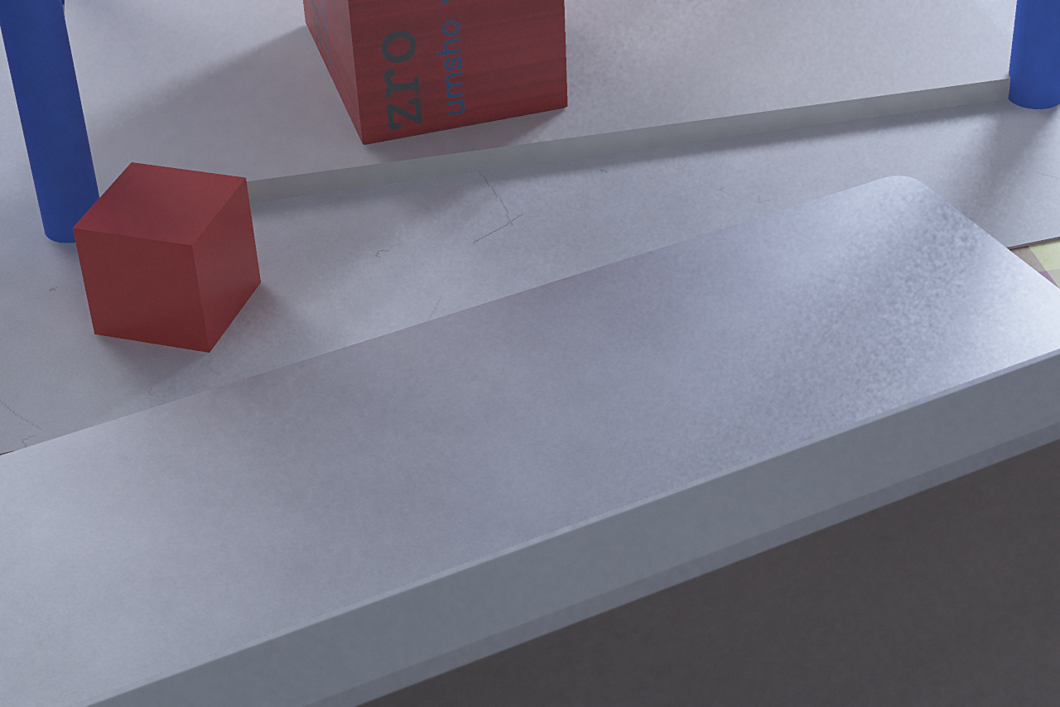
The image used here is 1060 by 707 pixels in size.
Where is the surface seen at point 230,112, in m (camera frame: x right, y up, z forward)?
(-0.095, 0.077, 0.643)

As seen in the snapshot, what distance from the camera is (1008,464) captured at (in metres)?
0.169

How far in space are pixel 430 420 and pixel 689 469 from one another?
2.63 inches

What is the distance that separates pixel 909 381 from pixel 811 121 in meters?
0.150

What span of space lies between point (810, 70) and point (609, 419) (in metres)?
0.196

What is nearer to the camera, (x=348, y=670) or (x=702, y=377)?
(x=348, y=670)

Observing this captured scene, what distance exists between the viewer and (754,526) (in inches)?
6.32

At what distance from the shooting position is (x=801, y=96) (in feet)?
2.089

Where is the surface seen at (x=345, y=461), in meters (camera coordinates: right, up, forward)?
(-0.045, -0.026, 0.492)

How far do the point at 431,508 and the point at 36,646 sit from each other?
0.312 ft

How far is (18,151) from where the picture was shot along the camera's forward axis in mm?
643

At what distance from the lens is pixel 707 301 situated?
1.774 ft

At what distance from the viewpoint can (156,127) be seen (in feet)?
2.090

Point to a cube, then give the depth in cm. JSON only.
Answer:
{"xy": [168, 256], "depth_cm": 53.5}

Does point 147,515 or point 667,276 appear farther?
point 667,276

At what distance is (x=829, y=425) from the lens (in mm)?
496

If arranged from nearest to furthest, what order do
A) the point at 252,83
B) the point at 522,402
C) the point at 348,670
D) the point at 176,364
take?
the point at 348,670 → the point at 522,402 → the point at 176,364 → the point at 252,83

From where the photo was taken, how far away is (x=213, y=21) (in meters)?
0.695
